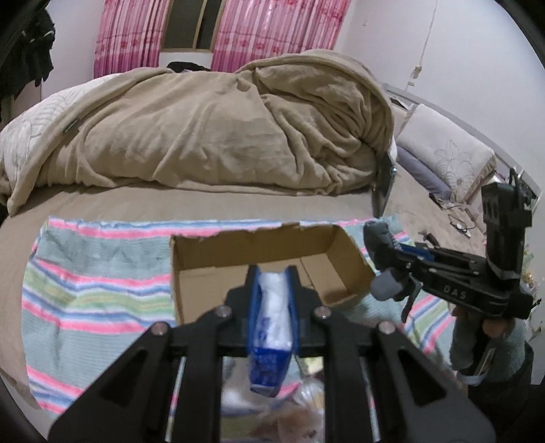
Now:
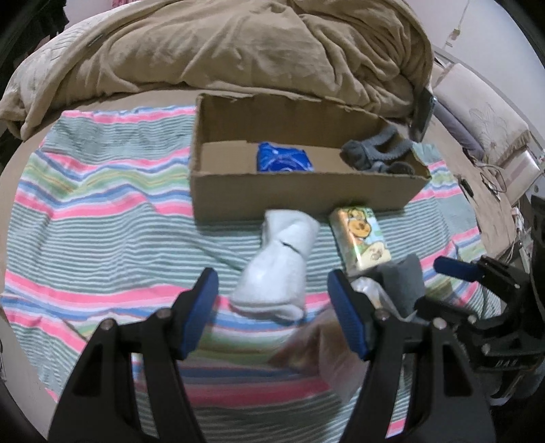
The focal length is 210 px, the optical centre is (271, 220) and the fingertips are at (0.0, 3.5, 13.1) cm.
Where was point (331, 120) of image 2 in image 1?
[287, 241]
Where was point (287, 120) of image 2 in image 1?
[249, 247]
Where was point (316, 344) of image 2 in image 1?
[276, 427]
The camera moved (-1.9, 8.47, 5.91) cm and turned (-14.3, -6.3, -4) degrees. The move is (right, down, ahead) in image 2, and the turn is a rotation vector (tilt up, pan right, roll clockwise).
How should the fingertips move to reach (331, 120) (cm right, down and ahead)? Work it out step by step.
In image 1: (287, 241)
Lens distortion: too large to triangulate
Depth by eye ≈ 24.0 cm
Right of the camera ≈ 7.8 cm
Down from the camera ≈ -12.9 cm
From the fingertips = (right, down, depth) - fingertips = (7.8, -12.9, 24.0) - (0.0, 3.5, 13.1) = (7.8, -16.4, 10.9) cm
Between the fingers? no
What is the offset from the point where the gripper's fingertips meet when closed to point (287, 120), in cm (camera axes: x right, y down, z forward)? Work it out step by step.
In image 1: (249, 247)
Lens distortion: too large to triangulate
Depth by eye ≈ 23.2 cm
Right of the camera ≈ 2.0 cm
Down from the camera ≈ -12.0 cm
From the fingertips = (right, down, depth) - fingertips = (2.0, -12.0, 23.2) - (0.0, 3.5, 13.1) = (2.0, -15.5, 10.1) cm
Between the fingers? no
